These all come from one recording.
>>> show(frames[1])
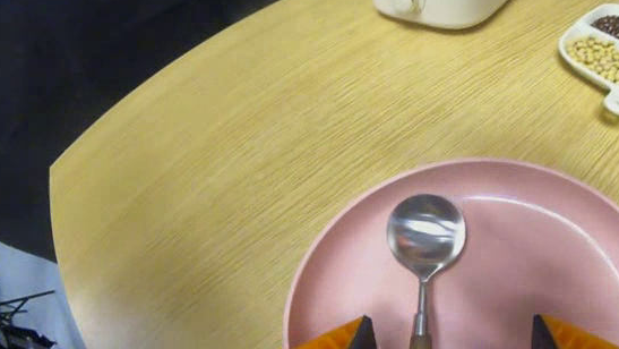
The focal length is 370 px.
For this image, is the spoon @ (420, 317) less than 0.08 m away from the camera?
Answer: no
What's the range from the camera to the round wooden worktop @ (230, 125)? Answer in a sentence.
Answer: The round wooden worktop @ (230, 125) has a depth from the camera of 0.339 m.
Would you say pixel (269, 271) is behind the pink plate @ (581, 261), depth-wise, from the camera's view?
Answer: yes
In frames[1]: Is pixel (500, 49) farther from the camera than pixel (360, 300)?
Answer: yes
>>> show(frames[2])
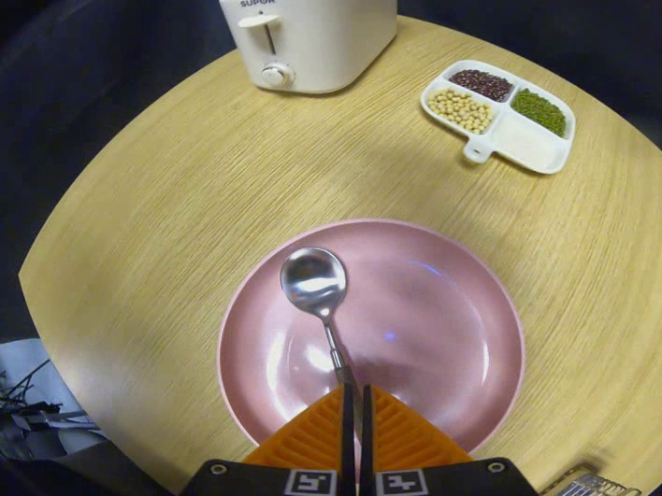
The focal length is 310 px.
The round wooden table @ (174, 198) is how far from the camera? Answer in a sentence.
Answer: The camera's distance to the round wooden table @ (174, 198) comes out to 0.283 m.
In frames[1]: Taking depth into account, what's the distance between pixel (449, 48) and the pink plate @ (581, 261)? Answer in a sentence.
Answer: As the crow flies, pixel (449, 48) to the pink plate @ (581, 261) is 0.246 m.
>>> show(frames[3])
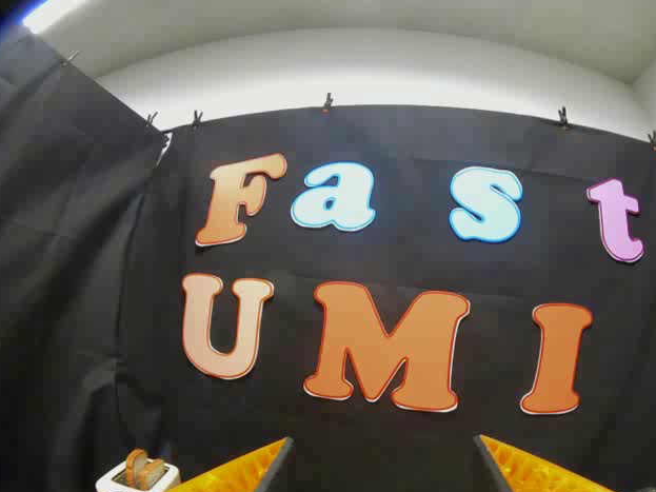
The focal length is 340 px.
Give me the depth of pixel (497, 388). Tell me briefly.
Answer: In camera coordinates, pixel (497, 388) has a depth of 0.611 m.
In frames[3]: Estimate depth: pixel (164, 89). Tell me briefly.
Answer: The distance from the camera to pixel (164, 89) is 1.454 m.
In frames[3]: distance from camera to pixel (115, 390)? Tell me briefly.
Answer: The distance from the camera to pixel (115, 390) is 0.831 m.
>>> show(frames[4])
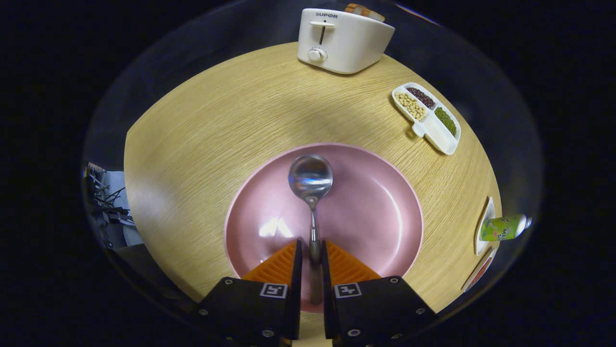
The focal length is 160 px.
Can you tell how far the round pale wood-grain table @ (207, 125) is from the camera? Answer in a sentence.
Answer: The round pale wood-grain table @ (207, 125) sits 0.188 m from the camera.
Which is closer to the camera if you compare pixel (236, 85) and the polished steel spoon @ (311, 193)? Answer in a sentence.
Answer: Measured from the camera, the closer of pixel (236, 85) and the polished steel spoon @ (311, 193) is the polished steel spoon @ (311, 193).
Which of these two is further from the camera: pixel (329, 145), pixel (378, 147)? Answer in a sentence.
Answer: Comparing how far pixel (329, 145) and pixel (378, 147) are from the camera, the farther is pixel (378, 147).
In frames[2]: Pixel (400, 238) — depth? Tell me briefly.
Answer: The depth of pixel (400, 238) is 0.207 m.
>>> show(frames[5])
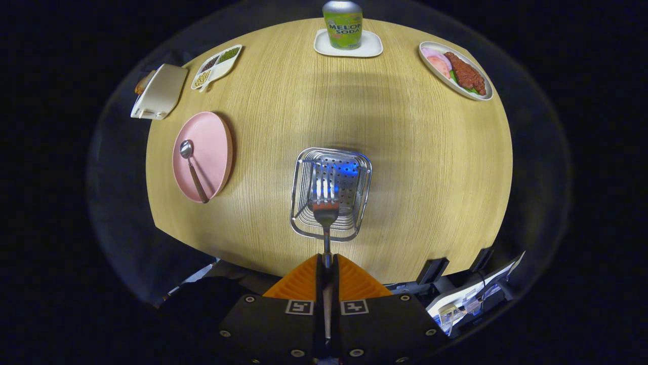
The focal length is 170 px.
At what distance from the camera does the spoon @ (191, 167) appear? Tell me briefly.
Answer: The depth of the spoon @ (191, 167) is 0.267 m.
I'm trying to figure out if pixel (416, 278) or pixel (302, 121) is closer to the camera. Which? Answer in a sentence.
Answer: Pixel (416, 278) and pixel (302, 121) differ in depth, and the closer of them is pixel (302, 121).
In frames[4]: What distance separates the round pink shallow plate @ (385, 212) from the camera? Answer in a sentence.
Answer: The round pink shallow plate @ (385, 212) sits 0.162 m from the camera.
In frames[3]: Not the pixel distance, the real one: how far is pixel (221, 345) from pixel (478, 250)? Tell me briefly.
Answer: From pixel (221, 345) to pixel (478, 250) it is 0.697 m.
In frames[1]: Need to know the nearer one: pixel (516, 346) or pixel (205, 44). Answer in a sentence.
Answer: Comparing how far pixel (516, 346) and pixel (205, 44) are from the camera, the nearer is pixel (516, 346).
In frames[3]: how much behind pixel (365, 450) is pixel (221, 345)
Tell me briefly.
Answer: Relative to pixel (365, 450), pixel (221, 345) is further back by 0.202 m.
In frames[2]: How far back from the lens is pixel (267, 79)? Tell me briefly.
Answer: The z-distance from the camera to pixel (267, 79) is 0.274 m.
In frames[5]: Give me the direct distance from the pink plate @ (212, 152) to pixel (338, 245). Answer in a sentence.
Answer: The 3D distance between the pink plate @ (212, 152) and pixel (338, 245) comes to 0.326 m.
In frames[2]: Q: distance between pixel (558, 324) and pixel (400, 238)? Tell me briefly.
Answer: From pixel (558, 324) to pixel (400, 238) it is 0.156 m.
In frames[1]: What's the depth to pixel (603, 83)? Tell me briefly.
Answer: The z-distance from the camera to pixel (603, 83) is 0.216 m.
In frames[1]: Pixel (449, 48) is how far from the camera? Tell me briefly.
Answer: The z-distance from the camera to pixel (449, 48) is 0.307 m.
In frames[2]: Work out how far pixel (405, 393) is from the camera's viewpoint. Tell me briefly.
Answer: The camera is separated from pixel (405, 393) by 0.186 m.
